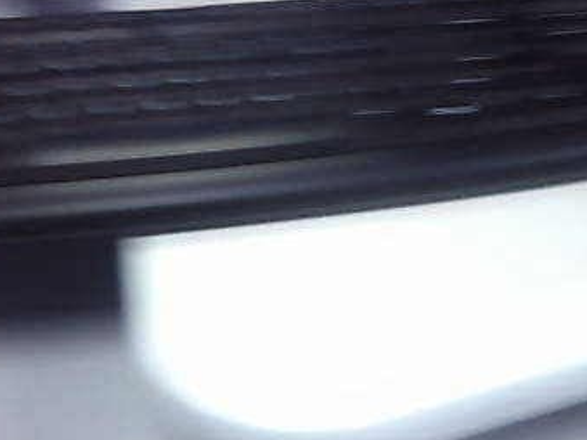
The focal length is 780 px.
Input: What's the camera depth reading for the keyboard @ (x=307, y=115)? (in m)
Output: The keyboard @ (x=307, y=115) sits about 0.280 meters away.
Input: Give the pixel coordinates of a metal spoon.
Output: This image doesn't seem to have a metal spoon in it.
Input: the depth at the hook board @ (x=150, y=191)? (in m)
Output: I'd need a view that shows the hook board, and this one doesn't.
Input: how far away is the spot at pixel (x=229, y=201) from the camera in this shot
(in m)
Output: The camera is 0.254 meters from the spot at pixel (x=229, y=201).
